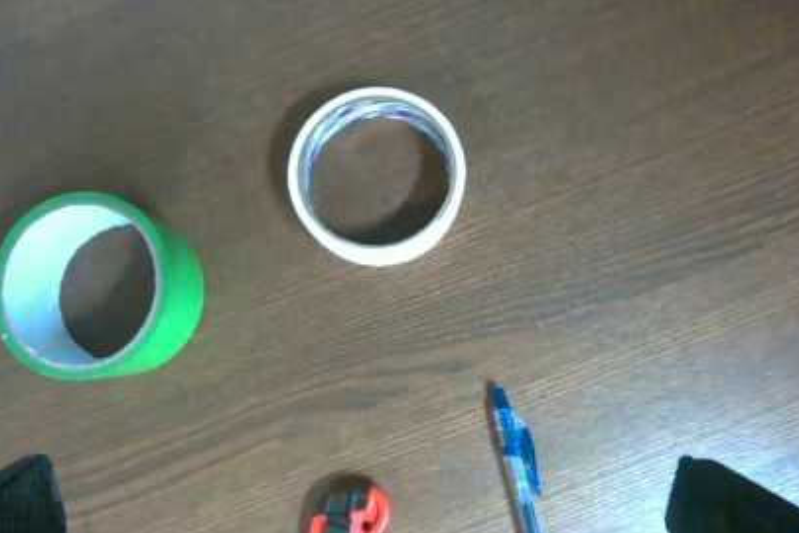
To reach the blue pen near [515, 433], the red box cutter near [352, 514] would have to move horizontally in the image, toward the right.
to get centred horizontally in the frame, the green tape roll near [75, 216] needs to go right.
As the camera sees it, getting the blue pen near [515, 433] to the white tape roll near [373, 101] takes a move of 7.1 centimetres left, 17.0 centimetres up and 1.8 centimetres forward.
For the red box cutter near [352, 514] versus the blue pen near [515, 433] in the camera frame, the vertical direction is down.
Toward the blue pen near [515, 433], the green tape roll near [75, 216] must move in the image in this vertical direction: down.
